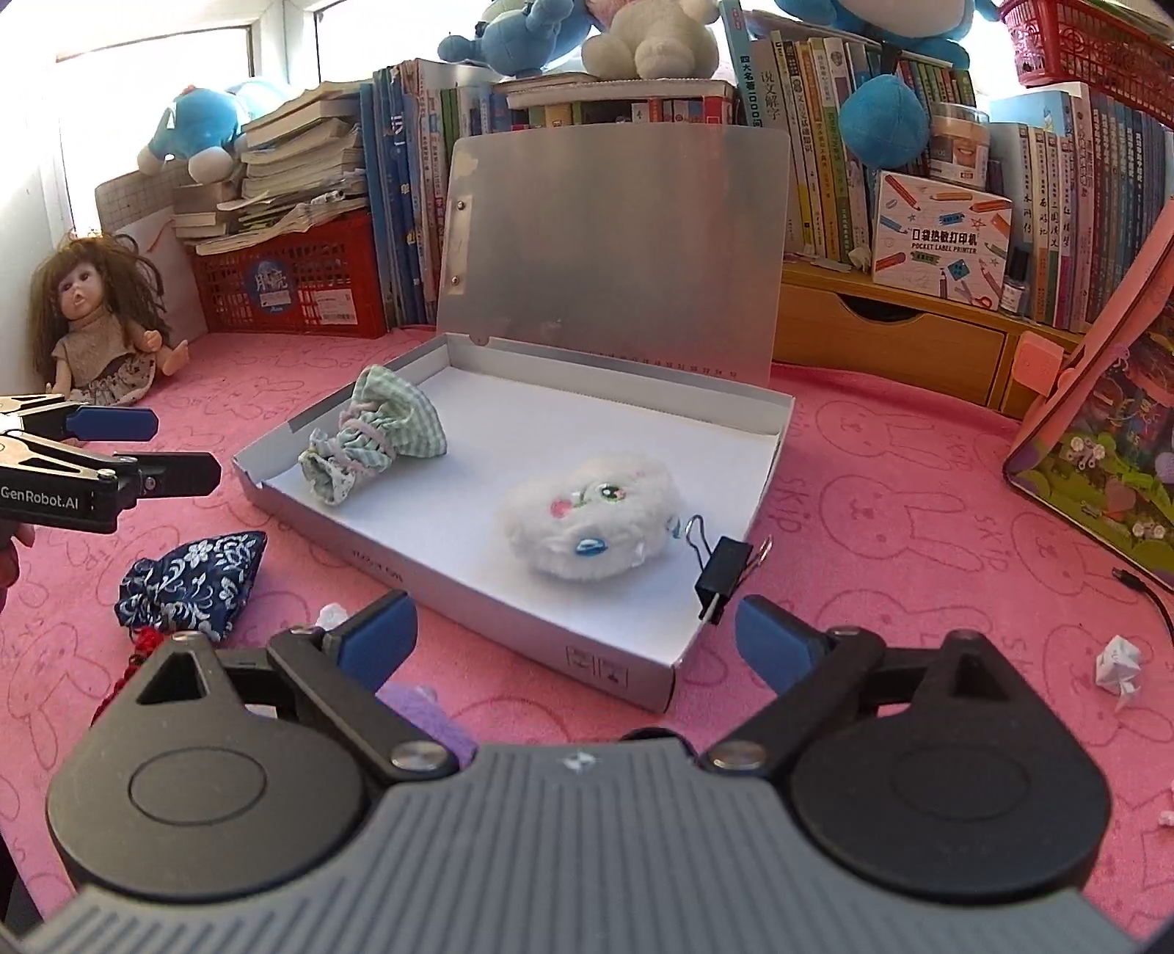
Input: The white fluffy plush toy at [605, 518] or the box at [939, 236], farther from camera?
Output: the box
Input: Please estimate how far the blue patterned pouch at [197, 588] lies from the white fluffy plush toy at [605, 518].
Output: ~20.0cm
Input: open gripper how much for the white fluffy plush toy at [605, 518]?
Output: ~5.3cm
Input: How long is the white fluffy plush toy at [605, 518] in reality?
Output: ~8.2cm
